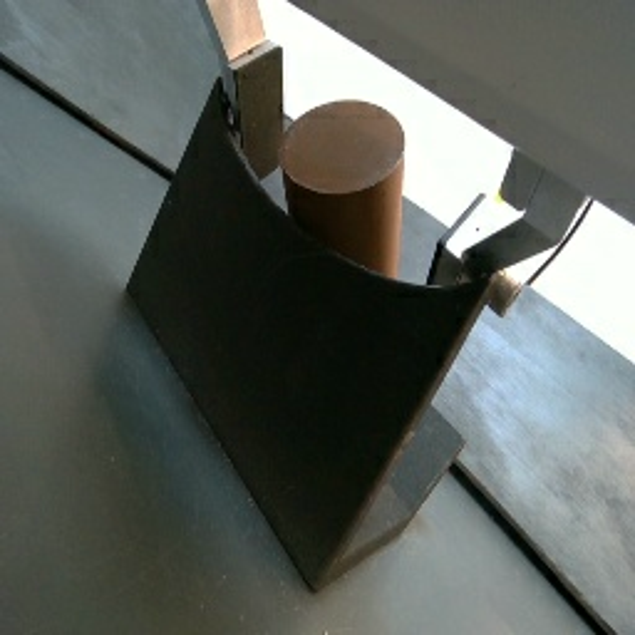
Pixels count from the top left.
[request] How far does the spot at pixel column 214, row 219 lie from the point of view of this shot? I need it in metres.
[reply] 0.141m
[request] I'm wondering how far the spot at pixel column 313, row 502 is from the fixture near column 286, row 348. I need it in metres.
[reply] 0.034m
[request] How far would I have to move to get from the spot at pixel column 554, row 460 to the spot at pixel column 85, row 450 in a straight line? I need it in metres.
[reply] 0.324m
